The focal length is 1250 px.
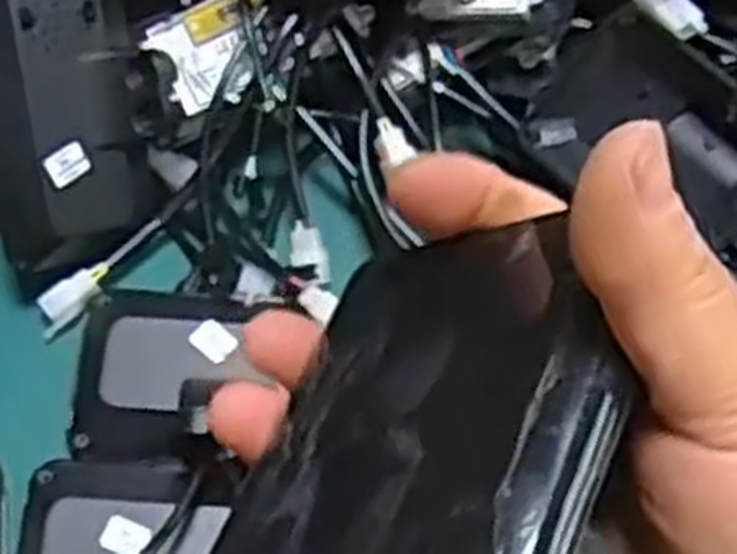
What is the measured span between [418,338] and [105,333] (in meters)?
0.396

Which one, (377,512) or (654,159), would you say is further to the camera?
(377,512)

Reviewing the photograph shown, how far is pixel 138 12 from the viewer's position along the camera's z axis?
703mm

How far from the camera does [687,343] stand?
0.698ft

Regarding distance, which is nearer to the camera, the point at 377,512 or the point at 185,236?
the point at 377,512

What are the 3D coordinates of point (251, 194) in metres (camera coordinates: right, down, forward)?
(-0.063, -0.044, 0.675)

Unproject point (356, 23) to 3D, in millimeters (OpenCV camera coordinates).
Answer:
(-7, -138, 694)

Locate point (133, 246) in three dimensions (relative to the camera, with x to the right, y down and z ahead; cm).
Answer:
(-12.7, -1.6, 67.0)

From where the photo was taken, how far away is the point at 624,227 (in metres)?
0.208

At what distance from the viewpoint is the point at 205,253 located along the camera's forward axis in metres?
0.668

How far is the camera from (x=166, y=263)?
2.190ft

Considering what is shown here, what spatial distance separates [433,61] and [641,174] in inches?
19.27

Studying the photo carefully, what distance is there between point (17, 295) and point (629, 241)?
50.5 cm

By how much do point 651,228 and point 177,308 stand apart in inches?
18.13

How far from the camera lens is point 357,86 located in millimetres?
658

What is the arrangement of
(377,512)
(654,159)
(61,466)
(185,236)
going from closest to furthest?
(654,159) → (377,512) → (61,466) → (185,236)

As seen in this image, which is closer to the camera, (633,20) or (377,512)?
(377,512)

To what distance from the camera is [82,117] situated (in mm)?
628

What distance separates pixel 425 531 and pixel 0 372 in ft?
1.542

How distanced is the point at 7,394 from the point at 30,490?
2.30 inches

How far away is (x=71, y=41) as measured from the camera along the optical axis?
62.0 centimetres

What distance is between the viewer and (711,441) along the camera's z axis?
217mm

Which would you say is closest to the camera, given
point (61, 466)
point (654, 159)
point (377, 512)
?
point (654, 159)
